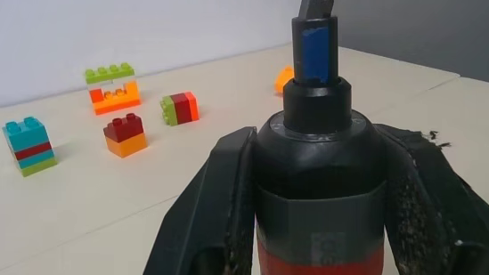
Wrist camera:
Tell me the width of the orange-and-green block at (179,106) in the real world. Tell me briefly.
The width of the orange-and-green block at (179,106) is 4 cm.

